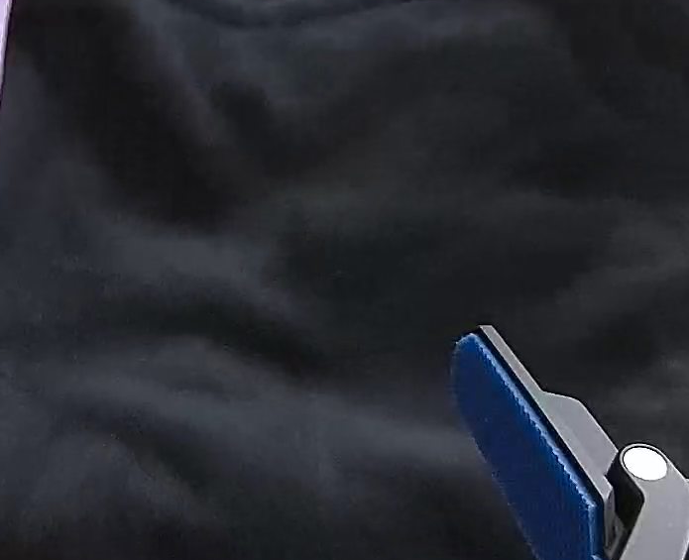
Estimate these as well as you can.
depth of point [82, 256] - 201 millimeters.
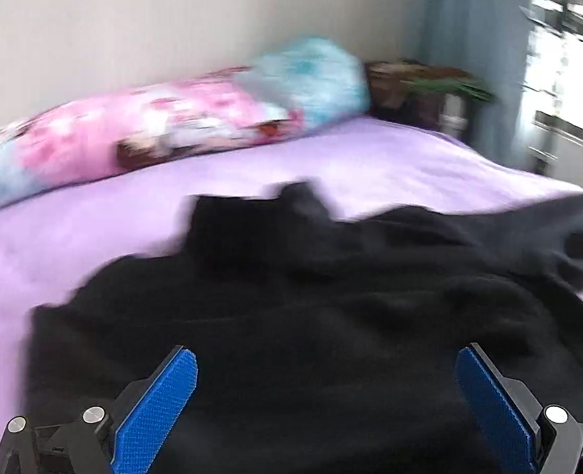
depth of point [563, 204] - 359 millimeters.
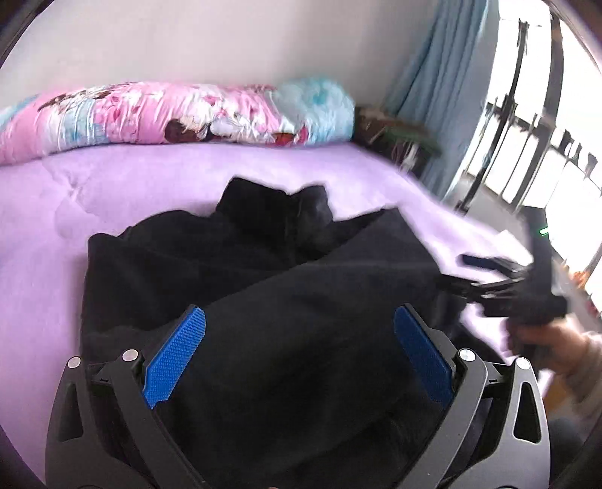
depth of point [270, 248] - 311 millimeters.
